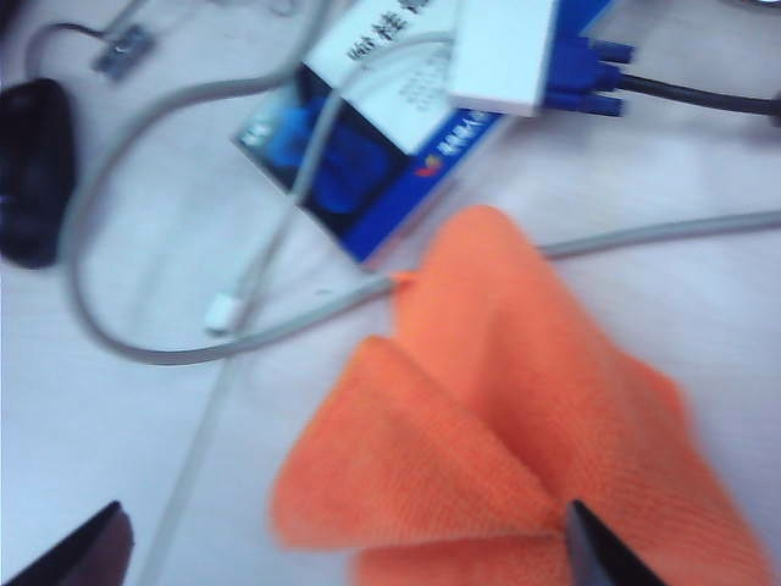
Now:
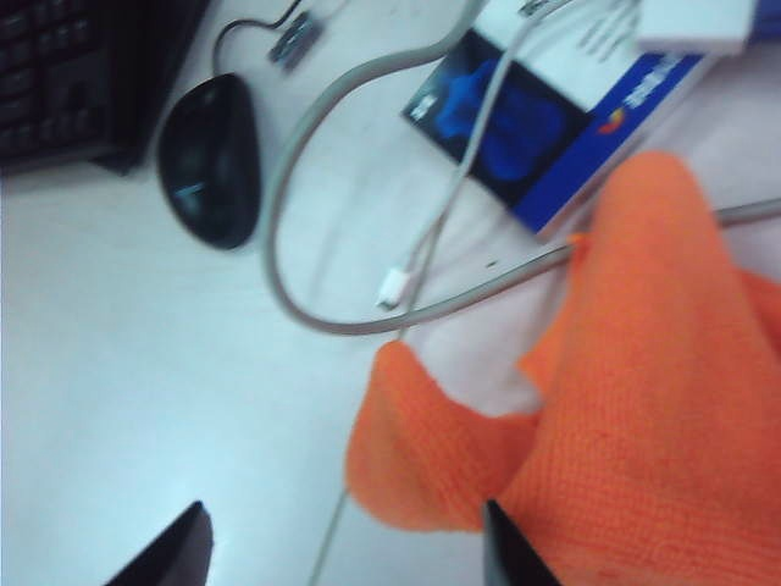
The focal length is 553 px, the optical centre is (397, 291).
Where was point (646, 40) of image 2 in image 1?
[456, 96]
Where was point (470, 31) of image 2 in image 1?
[304, 67]
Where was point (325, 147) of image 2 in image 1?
[152, 165]
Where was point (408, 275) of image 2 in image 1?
[237, 302]
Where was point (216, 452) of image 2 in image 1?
[12, 496]
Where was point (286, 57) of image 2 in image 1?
[113, 68]
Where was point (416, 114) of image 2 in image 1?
[248, 140]
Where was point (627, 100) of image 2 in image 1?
[441, 147]
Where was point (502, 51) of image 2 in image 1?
[332, 89]
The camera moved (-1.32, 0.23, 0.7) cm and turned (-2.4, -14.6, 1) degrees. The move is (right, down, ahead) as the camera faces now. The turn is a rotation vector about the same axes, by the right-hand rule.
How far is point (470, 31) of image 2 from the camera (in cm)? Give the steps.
Match in image 1: (304, 67)
Lens distortion: small
Without the rotation = (304, 67) rotated by (2.4, 14.6, -1) degrees = (441, 43)
Parallax in x = 441 - 470 = -29 px
Pixels from centre = 441 - 397 = 44 px
Depth = (focal length · move right - pixels from centre · move ahead) / parallax = (553 · (-1.32) - 44 · 0.7) / (-29) = (-729.96 - 30.8) / (-29) = -760.76 / (-29) = 26.2 cm
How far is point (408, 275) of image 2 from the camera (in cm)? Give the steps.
Match in image 1: (237, 302)
Lens distortion: small
Without the rotation = (237, 302) rotated by (2.4, 14.6, -1) degrees = (382, 280)
Parallax in x = 382 - 408 = -26 px
Pixels from centre = 382 - 397 = -15 px
Depth = (focal length · move right - pixels from centre · move ahead) / parallax = (553 · (-1.32) - (-15) · 0.7) / (-26) = (-729.96 - (-10.5)) / (-26) = -719.46 / (-26) = 27.7 cm
